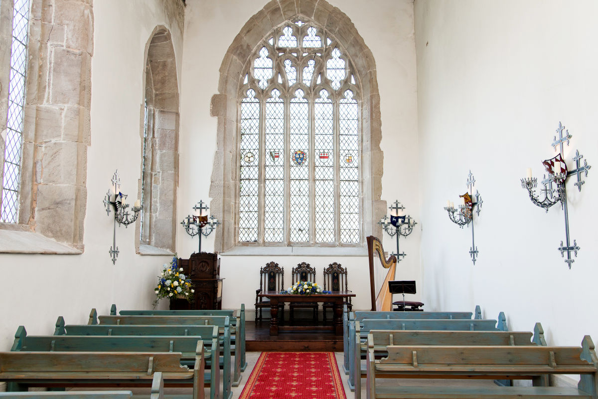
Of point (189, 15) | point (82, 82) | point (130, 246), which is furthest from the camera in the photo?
point (189, 15)

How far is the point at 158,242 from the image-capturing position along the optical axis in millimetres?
9172

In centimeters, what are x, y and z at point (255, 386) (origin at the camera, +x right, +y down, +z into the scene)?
(-44, 191, 518)

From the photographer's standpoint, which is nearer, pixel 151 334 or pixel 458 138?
pixel 151 334

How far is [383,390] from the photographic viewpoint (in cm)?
372

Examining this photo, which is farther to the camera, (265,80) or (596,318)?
(265,80)

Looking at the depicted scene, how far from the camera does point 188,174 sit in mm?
9672

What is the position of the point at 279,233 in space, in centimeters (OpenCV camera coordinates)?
(-38, 67, 1015)

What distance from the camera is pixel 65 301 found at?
198 inches

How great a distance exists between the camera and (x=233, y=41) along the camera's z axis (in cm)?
1009

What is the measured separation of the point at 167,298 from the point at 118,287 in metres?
2.28

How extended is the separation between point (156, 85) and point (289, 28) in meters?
3.13

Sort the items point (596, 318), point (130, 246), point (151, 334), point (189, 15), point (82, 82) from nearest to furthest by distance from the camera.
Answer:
point (596, 318) → point (151, 334) → point (82, 82) → point (130, 246) → point (189, 15)

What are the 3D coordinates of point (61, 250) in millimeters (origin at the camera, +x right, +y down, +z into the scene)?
(-2343, 498, 4984)

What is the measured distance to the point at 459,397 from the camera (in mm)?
3592

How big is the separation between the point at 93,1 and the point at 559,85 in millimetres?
4973

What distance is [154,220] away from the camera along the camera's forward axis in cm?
923

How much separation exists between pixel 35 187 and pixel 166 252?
3.76 m

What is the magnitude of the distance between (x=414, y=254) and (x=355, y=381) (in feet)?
17.6

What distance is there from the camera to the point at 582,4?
4094 millimetres

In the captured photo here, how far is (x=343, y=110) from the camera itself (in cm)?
1055

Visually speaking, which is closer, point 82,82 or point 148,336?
point 148,336

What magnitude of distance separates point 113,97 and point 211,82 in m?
3.79
